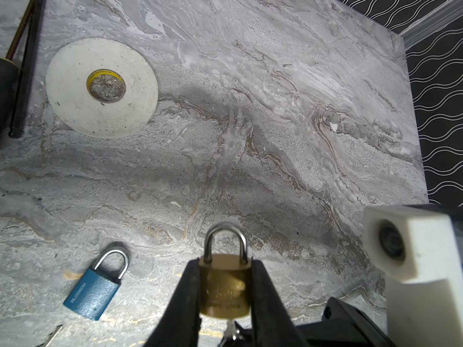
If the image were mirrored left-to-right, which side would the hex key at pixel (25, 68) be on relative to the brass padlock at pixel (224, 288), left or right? right
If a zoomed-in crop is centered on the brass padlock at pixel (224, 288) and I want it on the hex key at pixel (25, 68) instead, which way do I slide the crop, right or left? left
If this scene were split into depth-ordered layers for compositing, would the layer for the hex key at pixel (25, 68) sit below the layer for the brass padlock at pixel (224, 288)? yes
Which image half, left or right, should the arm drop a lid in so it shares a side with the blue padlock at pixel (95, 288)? left
